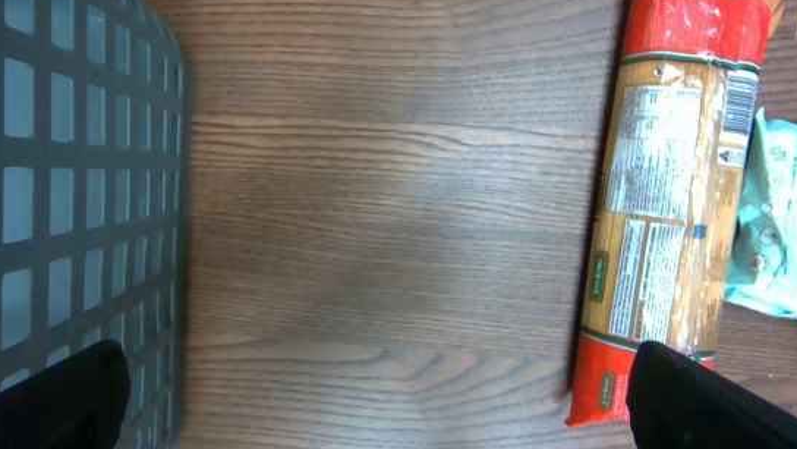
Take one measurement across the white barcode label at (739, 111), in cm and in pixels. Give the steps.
Physical size: about 4.4 cm
Edges: (736, 143), (743, 71)
Size in pixels = sqrt((743 - 736)^2 + (143 - 71)^2) = 72 px
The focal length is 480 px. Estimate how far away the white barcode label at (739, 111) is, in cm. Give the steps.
Depth = focal length * physical size / size in pixels = 480 * 4.4 / 72 = 29.3 cm
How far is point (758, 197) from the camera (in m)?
0.30
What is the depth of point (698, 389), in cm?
7.3
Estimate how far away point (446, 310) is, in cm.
34.6
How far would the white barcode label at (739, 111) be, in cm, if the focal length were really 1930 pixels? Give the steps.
Depth = focal length * physical size / size in pixels = 1930 * 4.4 / 72 = 117.9 cm
